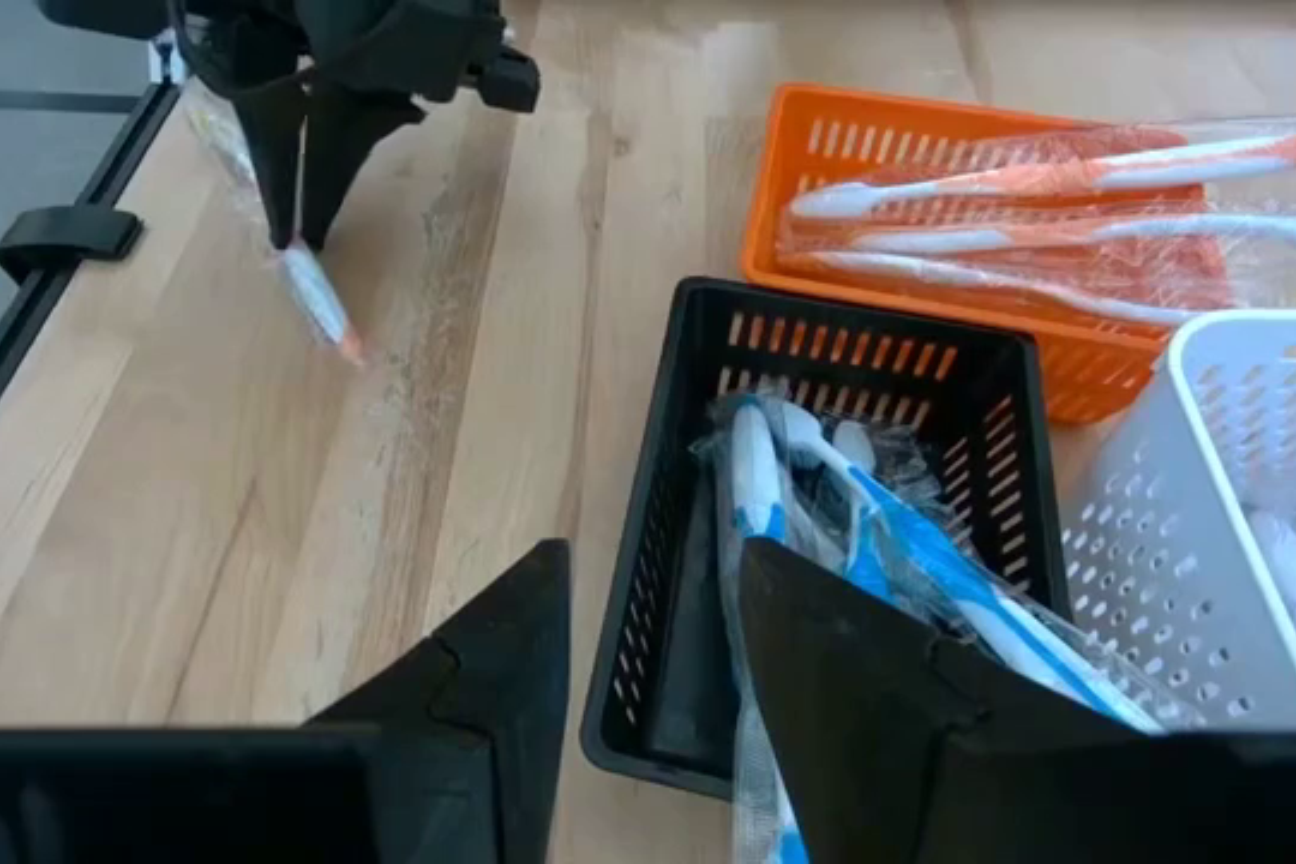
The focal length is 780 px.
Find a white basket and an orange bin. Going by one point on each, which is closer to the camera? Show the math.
White basket: pixel (1232, 661), depth ≈ 16.6 cm
Orange bin: pixel (843, 130), depth ≈ 31.0 cm
Comparison: 16.6 < 31.0
Answer: white basket
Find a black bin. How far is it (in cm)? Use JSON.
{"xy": [870, 363], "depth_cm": 25.8}
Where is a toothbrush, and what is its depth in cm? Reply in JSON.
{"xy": [1179, 166], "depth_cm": 26.3}
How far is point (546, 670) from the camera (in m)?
0.077
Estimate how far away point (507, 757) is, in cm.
6.1
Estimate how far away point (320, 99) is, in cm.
28.2
